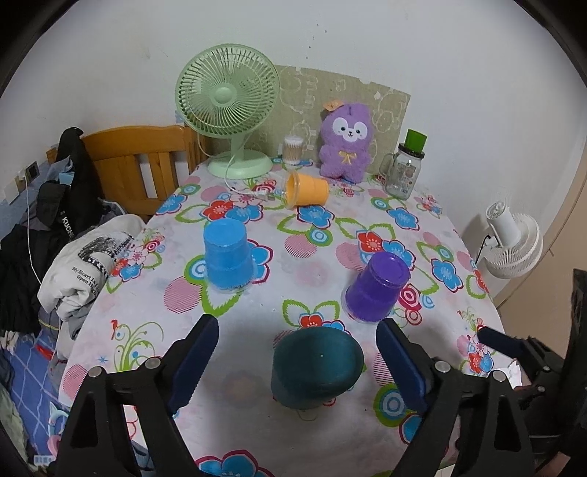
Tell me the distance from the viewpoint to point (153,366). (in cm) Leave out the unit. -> 6.9
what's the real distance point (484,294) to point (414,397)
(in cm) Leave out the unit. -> 44.1
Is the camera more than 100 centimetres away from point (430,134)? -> no
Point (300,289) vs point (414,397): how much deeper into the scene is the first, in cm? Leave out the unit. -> 24.7
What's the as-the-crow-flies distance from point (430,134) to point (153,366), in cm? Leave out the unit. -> 79.1
